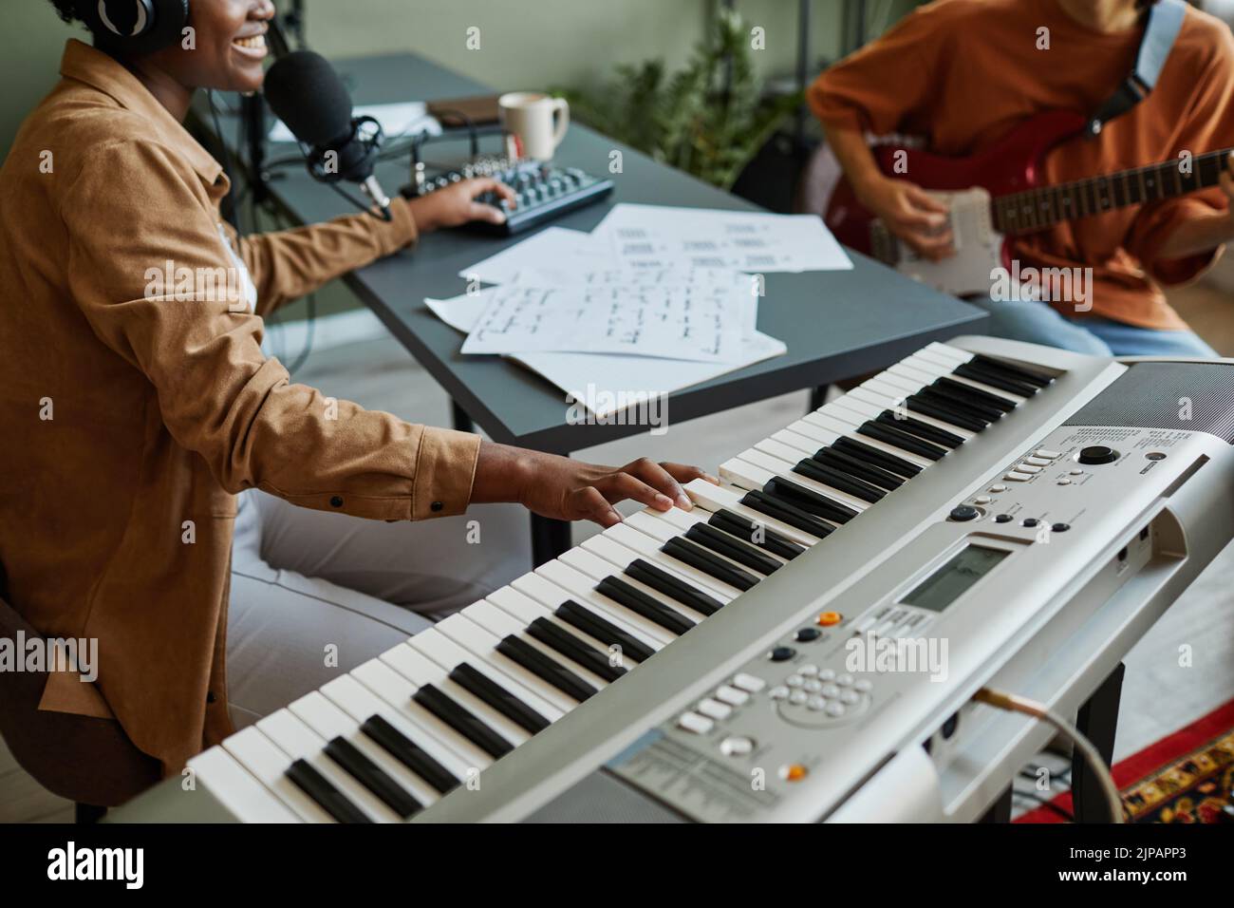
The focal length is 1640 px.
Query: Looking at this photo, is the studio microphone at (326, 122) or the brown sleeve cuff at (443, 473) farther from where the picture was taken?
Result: studio microphone
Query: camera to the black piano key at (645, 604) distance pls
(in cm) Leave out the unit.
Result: 116
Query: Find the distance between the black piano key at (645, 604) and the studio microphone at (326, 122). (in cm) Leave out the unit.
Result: 78
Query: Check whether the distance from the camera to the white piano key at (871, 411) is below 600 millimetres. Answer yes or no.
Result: no
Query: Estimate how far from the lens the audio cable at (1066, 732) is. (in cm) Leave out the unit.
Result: 104
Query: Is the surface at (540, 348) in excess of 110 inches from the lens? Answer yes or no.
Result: no
